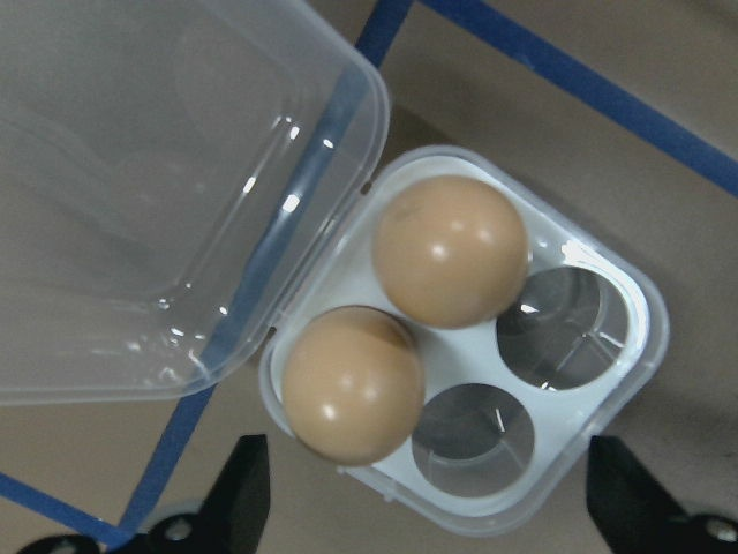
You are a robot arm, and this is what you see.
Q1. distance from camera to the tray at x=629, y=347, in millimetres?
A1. 167 mm.

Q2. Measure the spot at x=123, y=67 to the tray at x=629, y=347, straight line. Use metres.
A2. 0.186 m.

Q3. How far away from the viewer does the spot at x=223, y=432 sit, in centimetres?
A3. 20.7 cm.

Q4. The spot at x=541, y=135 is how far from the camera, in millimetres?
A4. 182 mm.

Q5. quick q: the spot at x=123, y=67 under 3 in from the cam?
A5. Nope.

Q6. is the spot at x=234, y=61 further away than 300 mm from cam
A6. Nope.

